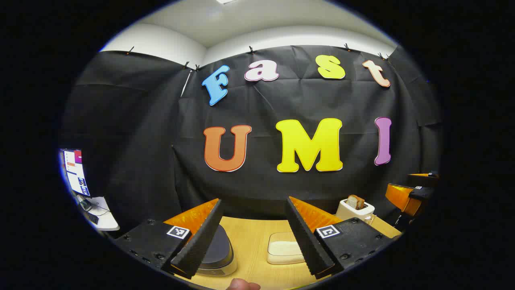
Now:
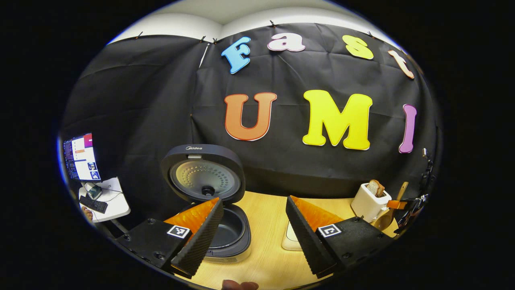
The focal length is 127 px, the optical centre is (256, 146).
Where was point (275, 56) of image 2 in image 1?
[250, 86]
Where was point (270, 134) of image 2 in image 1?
[247, 164]
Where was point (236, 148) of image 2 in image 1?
[216, 179]
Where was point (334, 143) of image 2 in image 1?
[307, 168]
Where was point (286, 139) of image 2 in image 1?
[261, 168]
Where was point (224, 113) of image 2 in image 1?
[203, 146]
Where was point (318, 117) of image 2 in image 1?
[290, 146]
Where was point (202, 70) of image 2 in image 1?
[184, 99]
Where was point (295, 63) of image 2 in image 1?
[268, 93]
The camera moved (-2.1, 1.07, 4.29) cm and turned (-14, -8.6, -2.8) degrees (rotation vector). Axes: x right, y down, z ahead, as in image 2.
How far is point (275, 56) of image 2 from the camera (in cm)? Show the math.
Same point in image 1: (250, 86)
Lens distortion: too large to triangulate
Depth ~ 52.5 cm
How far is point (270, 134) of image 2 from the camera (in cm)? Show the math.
Same point in image 1: (247, 164)
Lens distortion: small
With the camera's turn undone = (247, 164) rotated by (14, 8.6, 2.8) degrees = (266, 133)
Shift in x = 266 - 270 = -4 px, too small to triangulate
Depth ~ 60.0 cm
